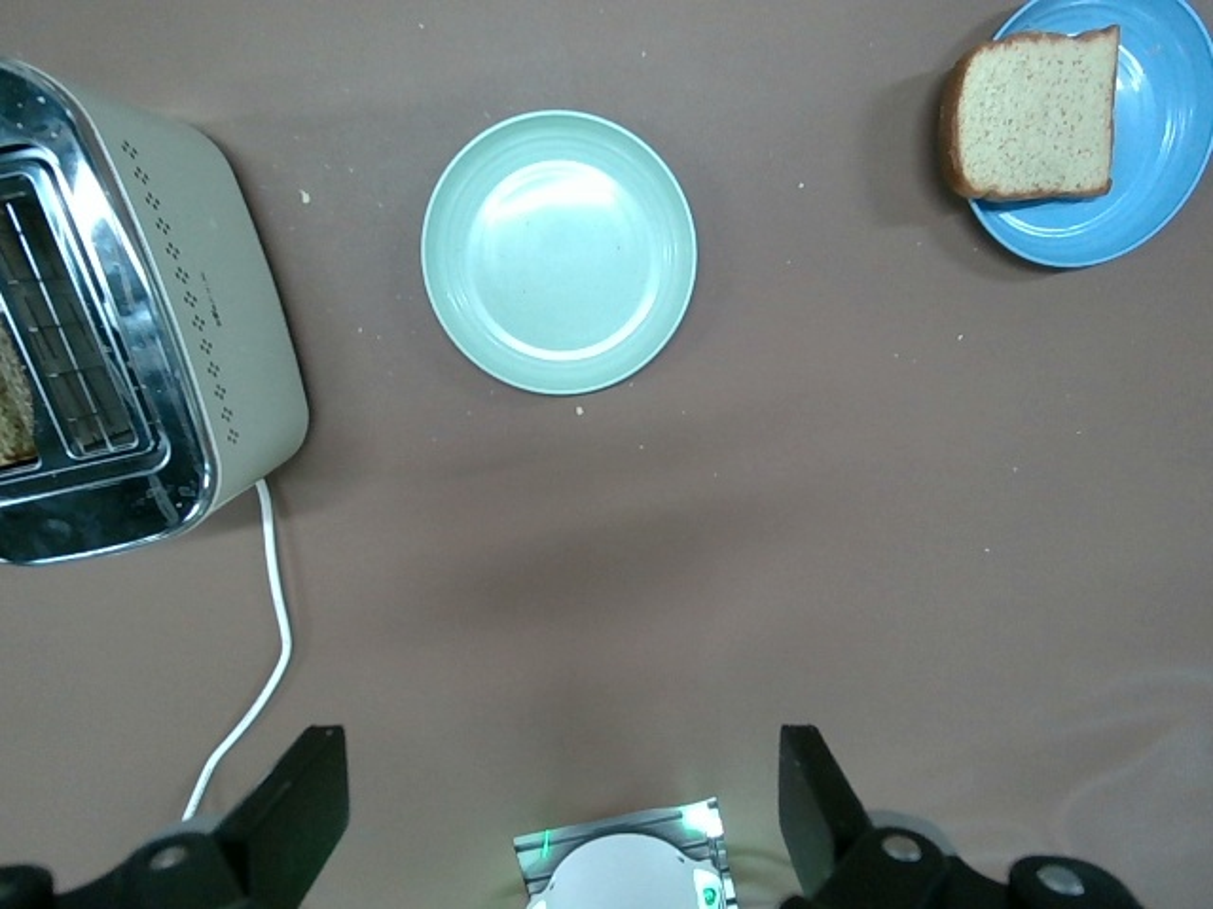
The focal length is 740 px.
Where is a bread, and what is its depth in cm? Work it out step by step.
Location: (1030, 95)
Endpoints: (941, 112), (1111, 112)
Span in the image = 1111 - 941 = 170 px
True span ≈ 12.6 cm
Distance = focal length * true span / span in the image = 740 * 12.6 / 170 = 54.8 cm
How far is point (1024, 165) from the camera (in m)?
0.52
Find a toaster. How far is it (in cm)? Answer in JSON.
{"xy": [141, 311], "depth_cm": 37.1}
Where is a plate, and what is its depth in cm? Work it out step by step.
Location: (558, 237)
Endpoints: (560, 110), (560, 392)
Span in the image = 392 - 110 = 282 px
True span ≈ 19.9 cm
Distance = focal length * true span / span in the image = 740 * 19.9 / 282 = 52.2 cm
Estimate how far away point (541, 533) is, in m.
0.61
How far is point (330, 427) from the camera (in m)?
0.57
